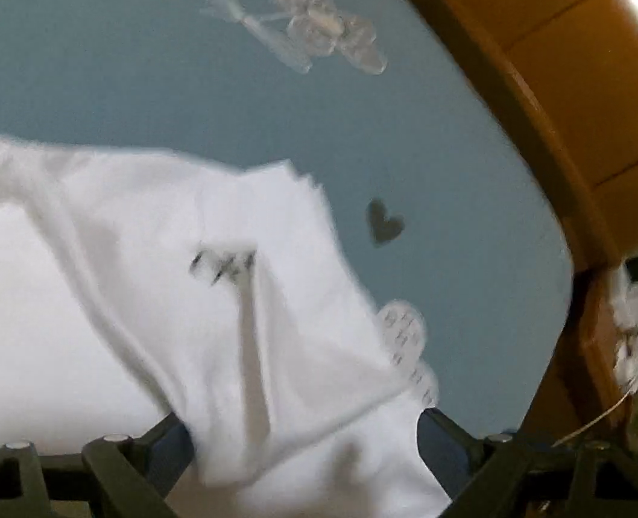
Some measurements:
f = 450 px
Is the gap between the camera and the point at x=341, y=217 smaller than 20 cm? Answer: No
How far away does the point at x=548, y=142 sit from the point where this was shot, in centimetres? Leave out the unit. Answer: 61.8
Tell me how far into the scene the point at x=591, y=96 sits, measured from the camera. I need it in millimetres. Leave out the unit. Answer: 570
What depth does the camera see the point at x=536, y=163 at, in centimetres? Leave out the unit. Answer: 64.6
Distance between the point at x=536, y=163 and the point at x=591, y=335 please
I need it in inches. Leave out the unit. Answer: 11.3
